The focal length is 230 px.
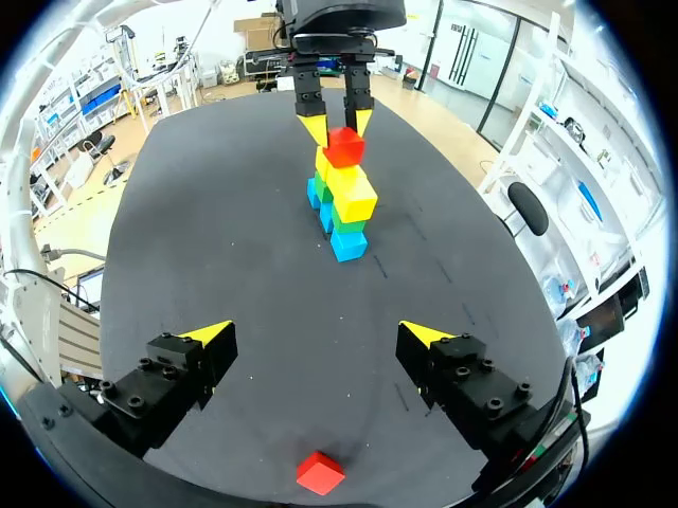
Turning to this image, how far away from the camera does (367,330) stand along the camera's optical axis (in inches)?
8.46

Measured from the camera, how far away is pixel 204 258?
0.24m

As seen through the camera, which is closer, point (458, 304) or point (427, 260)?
point (458, 304)

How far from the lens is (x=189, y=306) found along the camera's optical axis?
8.16 inches

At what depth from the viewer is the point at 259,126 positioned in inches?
16.33

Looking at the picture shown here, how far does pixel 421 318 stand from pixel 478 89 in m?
3.98

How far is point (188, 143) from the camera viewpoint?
0.37 meters

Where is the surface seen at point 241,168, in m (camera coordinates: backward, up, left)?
(-0.334, 0.128, 0.138)

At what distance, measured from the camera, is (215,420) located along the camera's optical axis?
0.480ft

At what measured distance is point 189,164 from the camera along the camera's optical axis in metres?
0.34

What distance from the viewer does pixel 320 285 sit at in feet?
0.78

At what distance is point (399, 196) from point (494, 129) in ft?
10.44

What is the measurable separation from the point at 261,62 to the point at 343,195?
2984 mm

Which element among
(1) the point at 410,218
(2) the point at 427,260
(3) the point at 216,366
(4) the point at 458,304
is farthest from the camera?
(1) the point at 410,218

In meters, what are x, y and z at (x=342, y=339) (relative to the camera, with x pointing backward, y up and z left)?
(-0.209, -0.091, -0.017)

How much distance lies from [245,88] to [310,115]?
3.00 meters

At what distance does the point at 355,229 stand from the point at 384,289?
2.95 inches

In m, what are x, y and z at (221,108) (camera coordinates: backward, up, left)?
(-0.471, 0.373, 0.278)

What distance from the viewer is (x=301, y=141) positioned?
0.39m

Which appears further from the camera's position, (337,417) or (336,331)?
(336,331)

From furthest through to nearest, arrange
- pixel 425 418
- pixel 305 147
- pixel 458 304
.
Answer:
1. pixel 305 147
2. pixel 458 304
3. pixel 425 418

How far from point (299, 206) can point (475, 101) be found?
12.304ft

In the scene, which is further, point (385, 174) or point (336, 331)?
point (385, 174)
